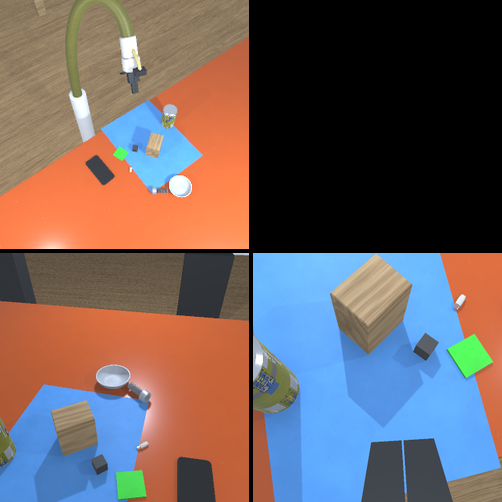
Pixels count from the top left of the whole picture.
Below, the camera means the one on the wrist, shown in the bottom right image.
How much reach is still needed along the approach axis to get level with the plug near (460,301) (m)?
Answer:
Approximately 0.318 meters.
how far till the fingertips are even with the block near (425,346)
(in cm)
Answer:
About 25.1 centimeters.
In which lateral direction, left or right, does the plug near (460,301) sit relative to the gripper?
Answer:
Right!
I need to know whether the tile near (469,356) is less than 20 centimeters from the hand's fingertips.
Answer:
No.
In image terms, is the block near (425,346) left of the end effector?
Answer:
No.
